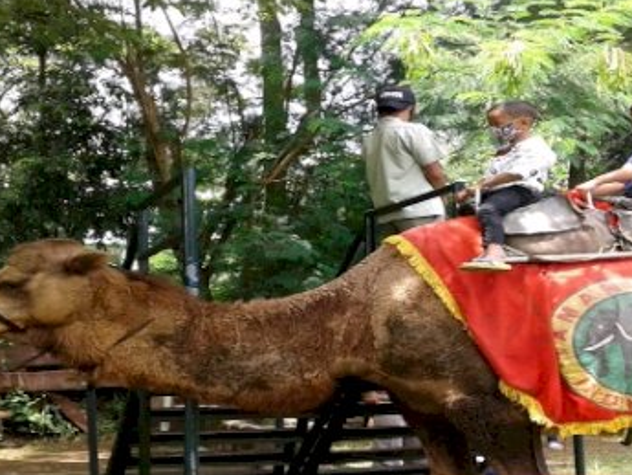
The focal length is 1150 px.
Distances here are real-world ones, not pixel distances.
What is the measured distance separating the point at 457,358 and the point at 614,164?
13.4 m

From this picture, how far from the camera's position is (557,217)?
6.13 metres

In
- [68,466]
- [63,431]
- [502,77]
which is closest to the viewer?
[502,77]

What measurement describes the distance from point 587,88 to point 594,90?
0.08 meters

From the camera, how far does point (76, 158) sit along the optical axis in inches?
709

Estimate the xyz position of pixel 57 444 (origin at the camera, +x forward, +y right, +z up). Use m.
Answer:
(16.25, -3.62, -2.91)

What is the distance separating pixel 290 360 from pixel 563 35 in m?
6.61

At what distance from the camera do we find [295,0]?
12057 millimetres

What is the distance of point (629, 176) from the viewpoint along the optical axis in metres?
6.32

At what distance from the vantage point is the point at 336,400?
668 cm

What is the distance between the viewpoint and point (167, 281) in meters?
6.00

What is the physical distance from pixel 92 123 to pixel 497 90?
8758 mm

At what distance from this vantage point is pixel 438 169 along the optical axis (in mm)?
7275

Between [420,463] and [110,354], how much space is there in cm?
420

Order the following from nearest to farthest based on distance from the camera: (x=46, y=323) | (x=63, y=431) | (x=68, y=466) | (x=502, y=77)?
(x=46, y=323), (x=502, y=77), (x=68, y=466), (x=63, y=431)

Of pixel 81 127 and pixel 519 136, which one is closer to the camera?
pixel 519 136

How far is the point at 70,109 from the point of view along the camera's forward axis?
18187mm

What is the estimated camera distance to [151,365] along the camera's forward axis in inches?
225

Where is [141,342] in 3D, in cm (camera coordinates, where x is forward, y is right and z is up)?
(574, -86, -52)

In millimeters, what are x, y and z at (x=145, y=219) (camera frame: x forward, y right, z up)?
(7712, -1129, 120)

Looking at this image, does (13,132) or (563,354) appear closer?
(563,354)

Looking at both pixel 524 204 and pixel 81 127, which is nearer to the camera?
pixel 524 204

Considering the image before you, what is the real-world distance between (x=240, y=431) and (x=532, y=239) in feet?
9.51
